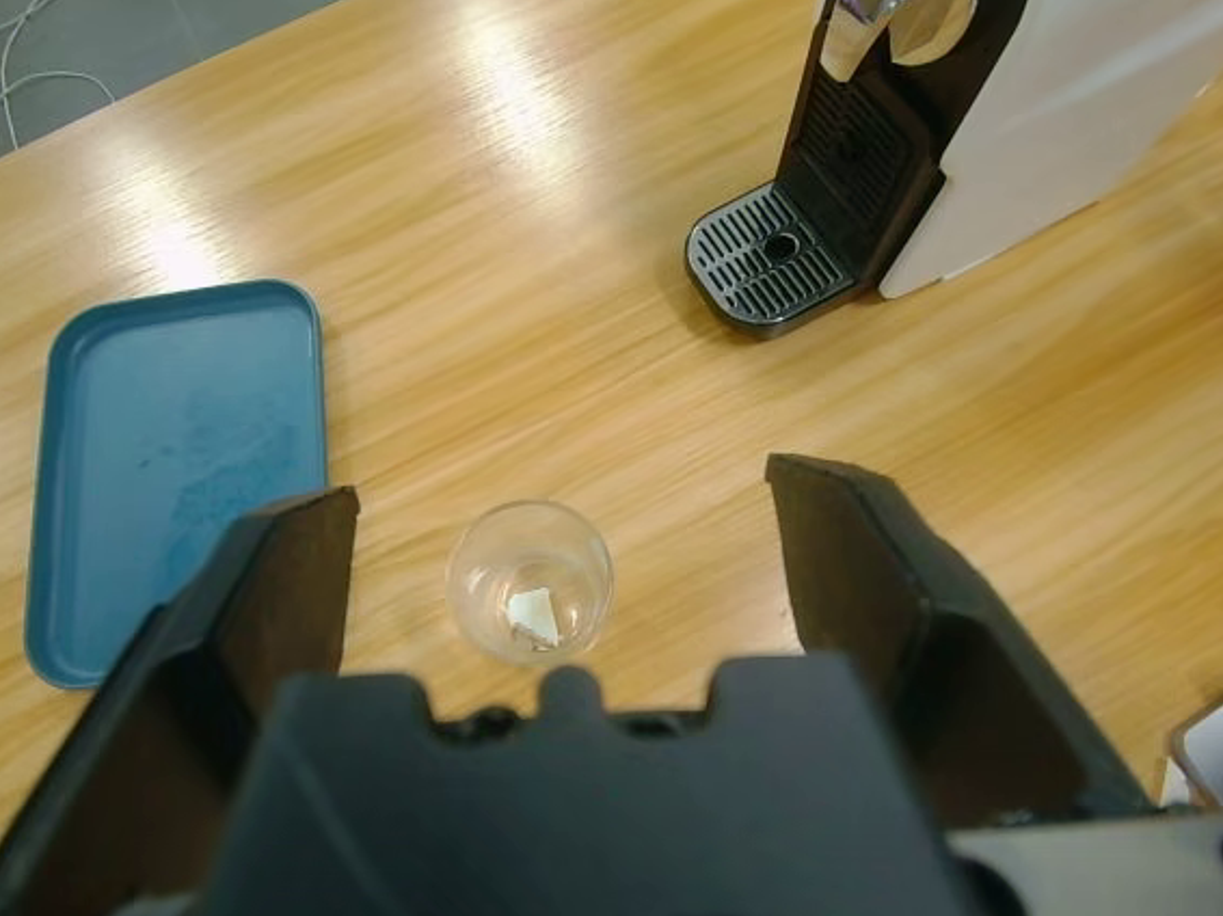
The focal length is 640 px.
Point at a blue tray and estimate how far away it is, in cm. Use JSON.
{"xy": [182, 424], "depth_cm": 39.2}
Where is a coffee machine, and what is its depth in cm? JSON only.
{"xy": [973, 106], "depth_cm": 25.0}
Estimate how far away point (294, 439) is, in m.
0.384
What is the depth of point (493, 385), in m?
0.388
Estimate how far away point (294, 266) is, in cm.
41.9
